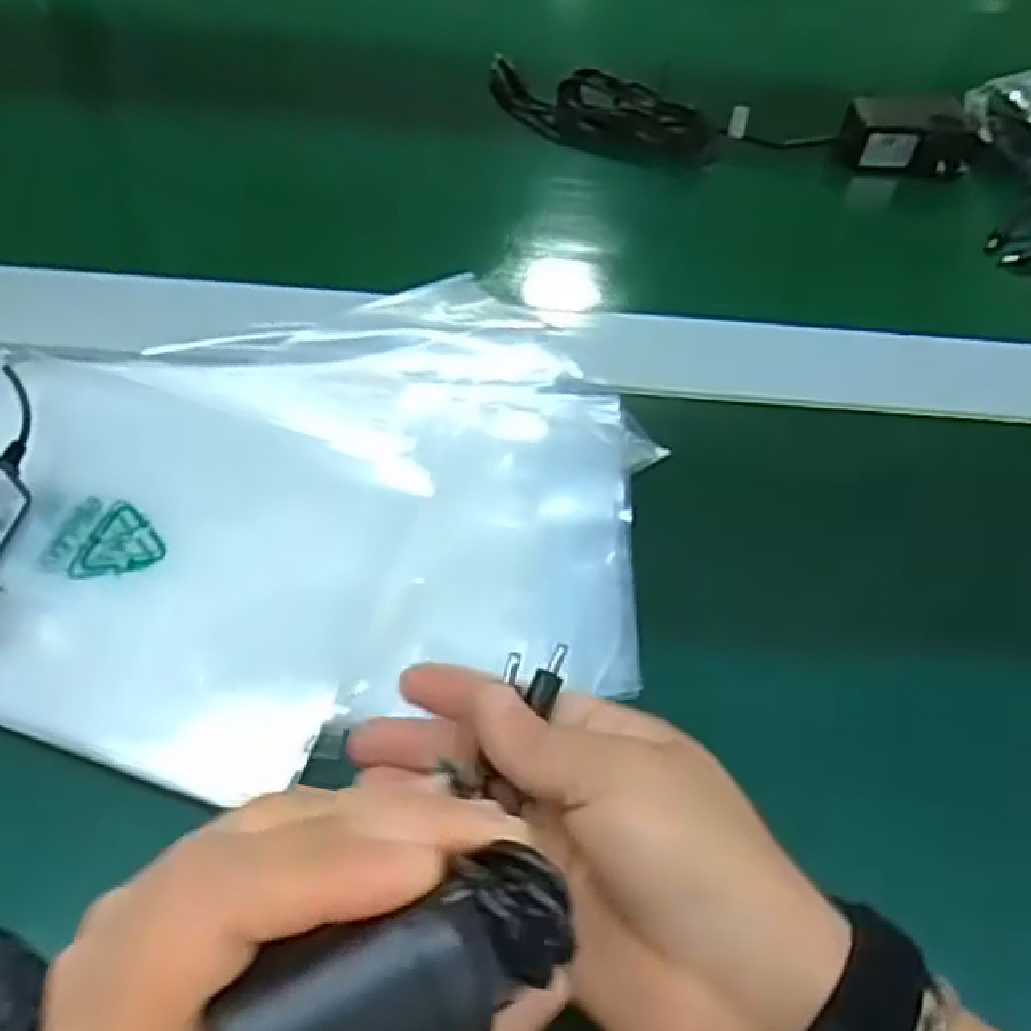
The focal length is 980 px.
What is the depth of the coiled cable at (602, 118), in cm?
60.3
